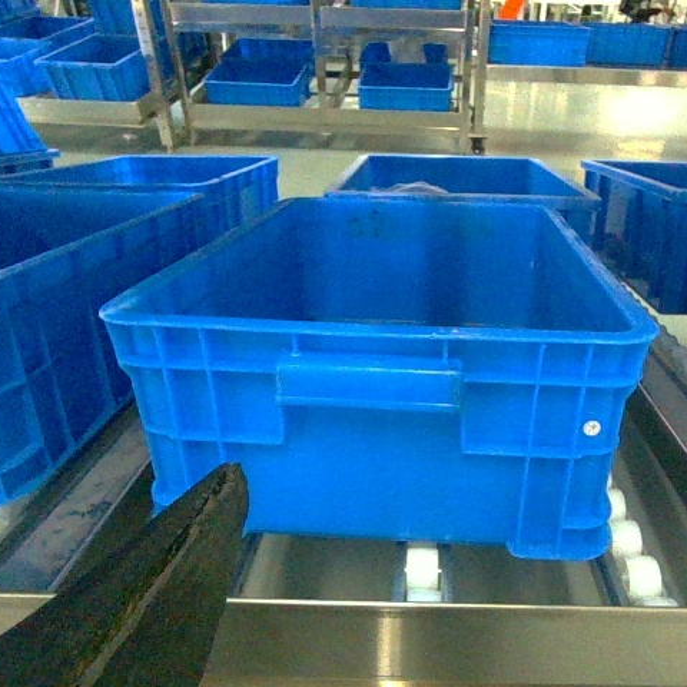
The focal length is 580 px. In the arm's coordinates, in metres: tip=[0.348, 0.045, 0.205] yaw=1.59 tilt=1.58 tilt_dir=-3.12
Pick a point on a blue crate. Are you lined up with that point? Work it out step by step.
Blue crate: at (402, 361)
Spot straight below the gripper: (455, 686)
Offset right in the image ≈ -0.021 m
Offset up in the image ≈ 0.192 m
Image right, in the arm's axes = (cos(yaw), sin(yaw)) = (cos(1.59), sin(1.59)) = (-0.019, 1.000)
Image up, in the arm's axes = (-sin(yaw), cos(yaw)) = (-1.000, -0.019)
Move = offset right · image right + offset up · image up = -0.021 · (-0.019, 1.000) + 0.192 · (-1.000, -0.019) = (-0.192, -0.025) m
New position = tip + move = (0.348, 0.045) + (-0.192, -0.025) = (0.156, 0.020) m
Length of the move = √((-0.192)² + (-0.025)²) = 0.194 m
Lined up (within 0.02 m)? 0.194 ≥ 0.02, so no
